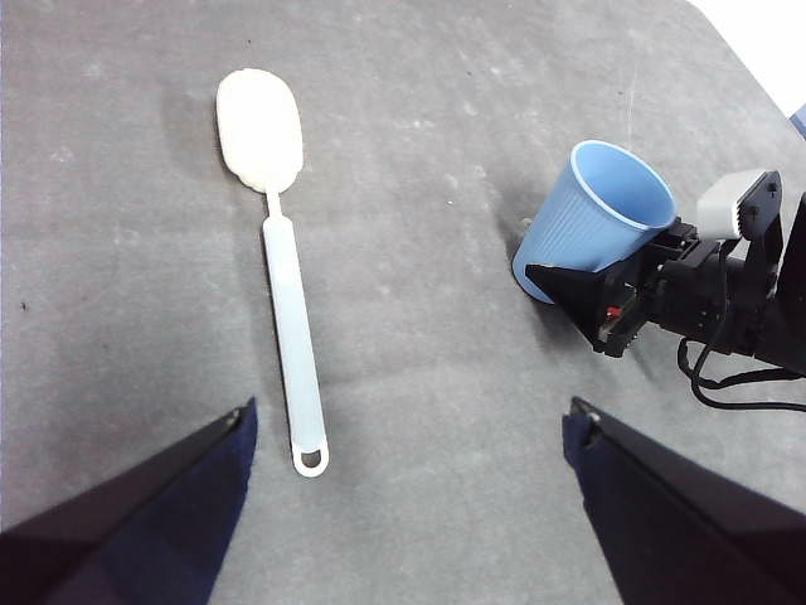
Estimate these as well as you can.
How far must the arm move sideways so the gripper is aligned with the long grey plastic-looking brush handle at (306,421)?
left: 5.8 centimetres
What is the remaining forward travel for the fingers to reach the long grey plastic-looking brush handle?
15.7 centimetres
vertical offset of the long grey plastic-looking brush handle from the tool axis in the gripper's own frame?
down: 10.0 centimetres
